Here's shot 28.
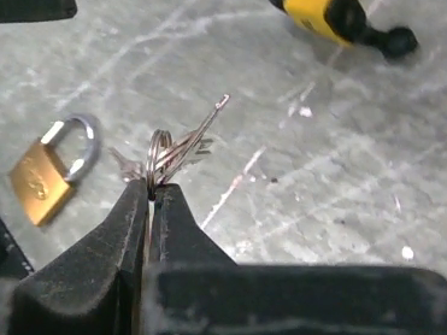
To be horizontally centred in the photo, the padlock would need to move right.
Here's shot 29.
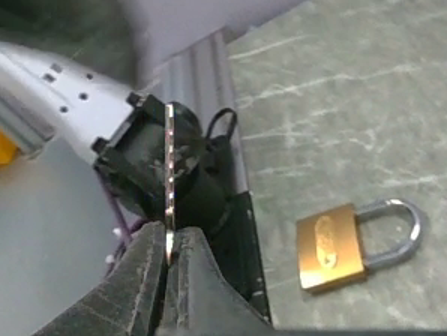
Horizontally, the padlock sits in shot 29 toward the right.
